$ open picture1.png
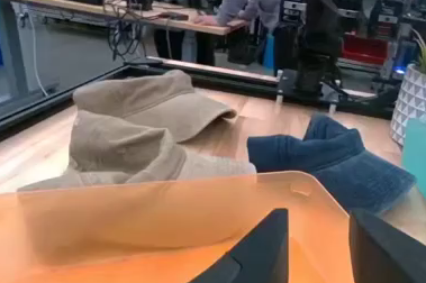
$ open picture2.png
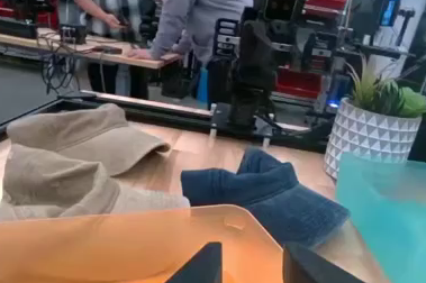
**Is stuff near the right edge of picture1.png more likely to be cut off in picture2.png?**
no

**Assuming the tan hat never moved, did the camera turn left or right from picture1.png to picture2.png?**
right

